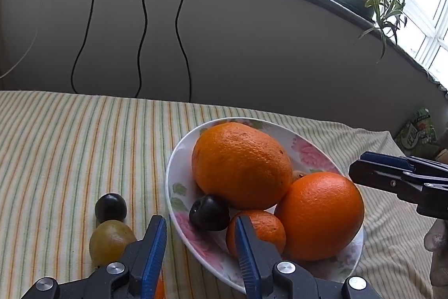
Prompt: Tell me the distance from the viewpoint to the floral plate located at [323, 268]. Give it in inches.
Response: 6.0 inches

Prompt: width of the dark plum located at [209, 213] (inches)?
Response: 1.0 inches

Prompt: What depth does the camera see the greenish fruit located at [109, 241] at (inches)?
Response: 5.2 inches

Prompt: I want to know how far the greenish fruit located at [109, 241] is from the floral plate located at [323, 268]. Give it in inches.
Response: 6.0 inches

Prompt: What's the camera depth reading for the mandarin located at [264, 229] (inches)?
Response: 5.3 inches

